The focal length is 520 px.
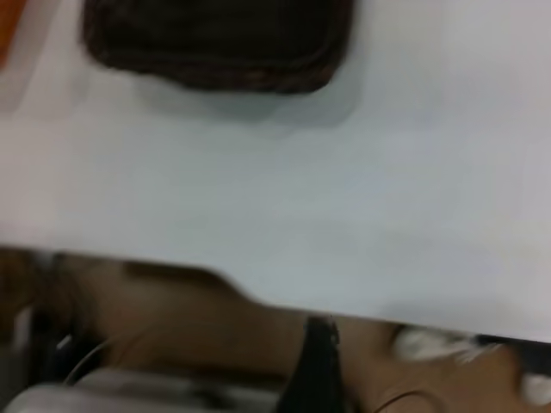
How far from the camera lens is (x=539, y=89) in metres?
0.421

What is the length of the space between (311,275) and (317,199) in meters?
0.064

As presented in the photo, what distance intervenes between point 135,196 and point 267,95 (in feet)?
0.484

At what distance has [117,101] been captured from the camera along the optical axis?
48.0cm

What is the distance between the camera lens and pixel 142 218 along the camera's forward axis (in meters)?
0.465

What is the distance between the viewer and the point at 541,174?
412 mm

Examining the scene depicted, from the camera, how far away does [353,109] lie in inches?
17.45

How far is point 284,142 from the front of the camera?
45.0 cm

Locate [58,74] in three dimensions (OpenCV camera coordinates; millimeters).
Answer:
(-197, -127, 492)

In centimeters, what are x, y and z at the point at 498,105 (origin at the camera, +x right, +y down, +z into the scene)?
(18.2, -8.5, 42.5)

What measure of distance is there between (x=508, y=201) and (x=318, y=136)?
0.160 metres

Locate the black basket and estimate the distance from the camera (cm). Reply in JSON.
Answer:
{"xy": [215, 39], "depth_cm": 45.8}

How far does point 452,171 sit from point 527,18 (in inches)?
5.54

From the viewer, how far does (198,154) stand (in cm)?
46.2

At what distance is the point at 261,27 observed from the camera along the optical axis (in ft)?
1.493
